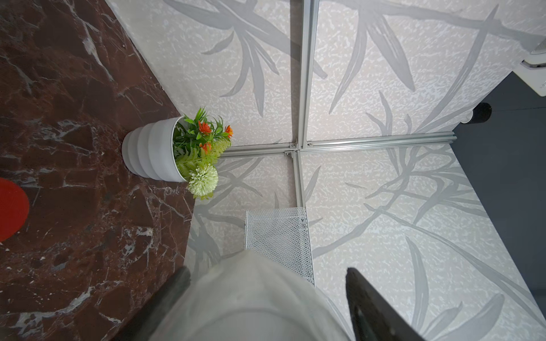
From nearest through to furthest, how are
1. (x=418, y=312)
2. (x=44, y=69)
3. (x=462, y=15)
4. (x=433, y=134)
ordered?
(x=44, y=69) < (x=462, y=15) < (x=418, y=312) < (x=433, y=134)

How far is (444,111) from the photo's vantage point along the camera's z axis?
2.074 ft

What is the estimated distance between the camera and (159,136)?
1.140 feet

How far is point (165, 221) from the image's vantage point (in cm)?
49.2

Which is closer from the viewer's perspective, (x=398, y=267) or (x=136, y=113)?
(x=136, y=113)

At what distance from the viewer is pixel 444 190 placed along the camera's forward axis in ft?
2.117

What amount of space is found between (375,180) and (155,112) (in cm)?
71.2

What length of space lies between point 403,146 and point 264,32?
638 millimetres

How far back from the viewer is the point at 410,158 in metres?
0.711

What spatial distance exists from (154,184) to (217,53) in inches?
13.21

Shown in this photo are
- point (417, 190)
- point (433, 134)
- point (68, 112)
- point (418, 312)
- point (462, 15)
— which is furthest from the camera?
point (433, 134)

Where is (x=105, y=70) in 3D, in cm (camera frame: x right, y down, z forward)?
(-30.1, -16.8, 34.6)

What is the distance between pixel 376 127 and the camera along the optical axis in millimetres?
693

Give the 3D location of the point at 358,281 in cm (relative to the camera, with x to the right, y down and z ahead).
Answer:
(3.6, 4.3, 7.8)

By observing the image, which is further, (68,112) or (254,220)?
(254,220)

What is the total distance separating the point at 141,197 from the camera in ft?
1.360

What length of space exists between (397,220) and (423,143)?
315 mm

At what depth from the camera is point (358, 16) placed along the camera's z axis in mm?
411

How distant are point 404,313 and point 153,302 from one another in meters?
0.668

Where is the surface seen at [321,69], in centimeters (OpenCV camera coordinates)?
(13.3, -25.1, 51.1)

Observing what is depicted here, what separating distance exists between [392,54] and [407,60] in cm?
4.8

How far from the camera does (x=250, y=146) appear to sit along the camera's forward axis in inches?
30.62
